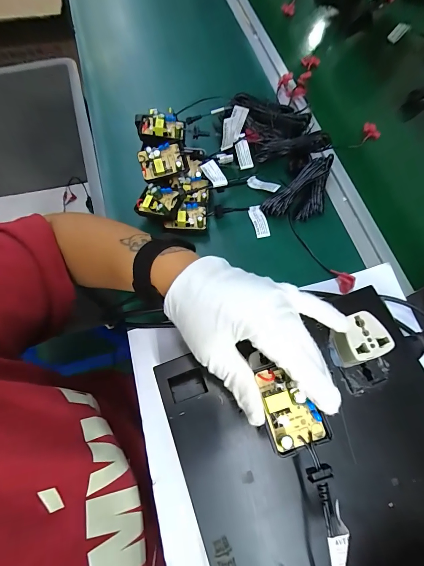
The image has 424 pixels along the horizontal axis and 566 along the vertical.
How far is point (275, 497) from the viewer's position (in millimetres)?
232

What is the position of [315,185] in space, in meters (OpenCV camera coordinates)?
(0.134, -0.126, 0.388)

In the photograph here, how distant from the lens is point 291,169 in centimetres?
40.8

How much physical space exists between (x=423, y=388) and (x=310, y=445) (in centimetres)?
39.6

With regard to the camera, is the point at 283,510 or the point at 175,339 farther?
the point at 175,339

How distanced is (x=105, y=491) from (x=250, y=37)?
0.72 meters

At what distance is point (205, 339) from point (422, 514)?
1.527ft

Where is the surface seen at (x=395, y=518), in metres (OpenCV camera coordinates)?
(0.265, 0.341, 0.432)

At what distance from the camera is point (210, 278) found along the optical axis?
21.9cm

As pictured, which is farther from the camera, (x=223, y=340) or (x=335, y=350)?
(x=335, y=350)

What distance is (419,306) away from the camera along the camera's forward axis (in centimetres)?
32.7

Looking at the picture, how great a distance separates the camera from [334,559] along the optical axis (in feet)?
0.60

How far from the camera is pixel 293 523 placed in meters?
0.23

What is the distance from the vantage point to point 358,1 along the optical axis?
1.895ft

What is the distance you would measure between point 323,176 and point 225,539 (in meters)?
0.39

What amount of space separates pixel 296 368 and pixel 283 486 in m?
0.12

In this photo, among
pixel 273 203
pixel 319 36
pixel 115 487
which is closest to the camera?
pixel 115 487

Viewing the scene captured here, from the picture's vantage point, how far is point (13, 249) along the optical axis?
10.29 inches

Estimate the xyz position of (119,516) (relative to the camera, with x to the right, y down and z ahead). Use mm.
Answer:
(-76, 192, 247)

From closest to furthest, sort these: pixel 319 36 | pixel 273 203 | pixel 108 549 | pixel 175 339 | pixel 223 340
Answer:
pixel 223 340 < pixel 108 549 < pixel 175 339 < pixel 273 203 < pixel 319 36

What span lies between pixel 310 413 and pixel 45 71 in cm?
72.3

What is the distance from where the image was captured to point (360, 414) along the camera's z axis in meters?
0.51

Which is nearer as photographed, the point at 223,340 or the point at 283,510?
the point at 223,340
